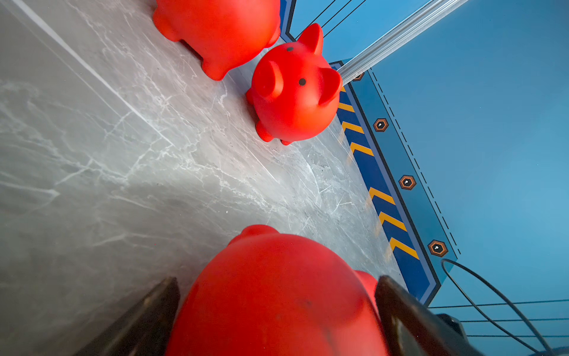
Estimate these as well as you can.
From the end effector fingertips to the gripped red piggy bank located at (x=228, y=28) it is 18.8 cm.
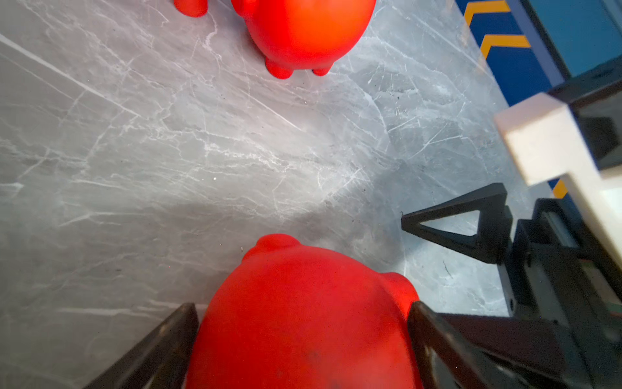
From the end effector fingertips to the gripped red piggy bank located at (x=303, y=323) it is 2.6 cm.
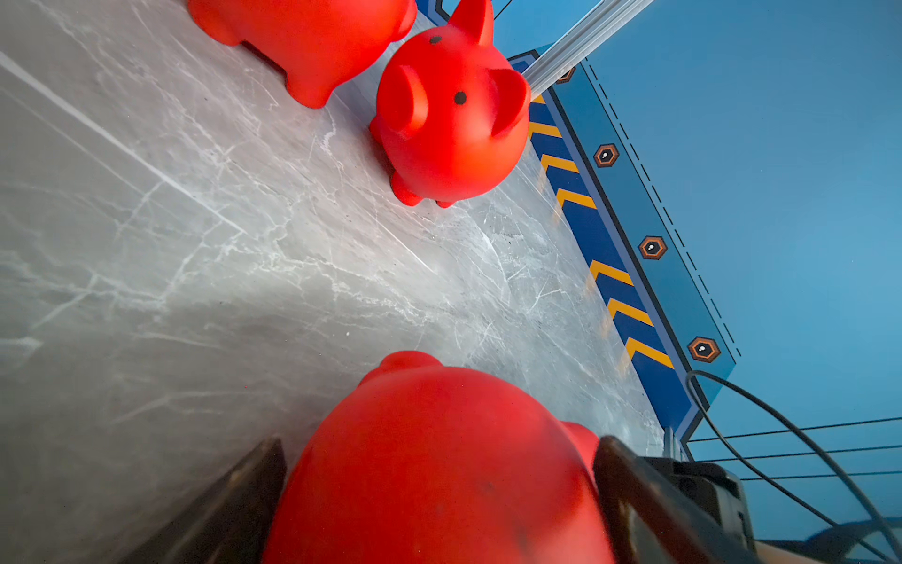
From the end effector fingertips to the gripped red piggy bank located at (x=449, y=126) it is 15.6 cm.
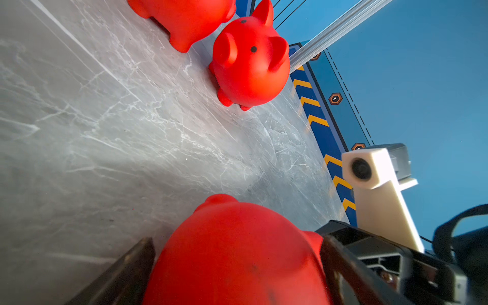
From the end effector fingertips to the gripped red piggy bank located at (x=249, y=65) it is 17.6 cm.
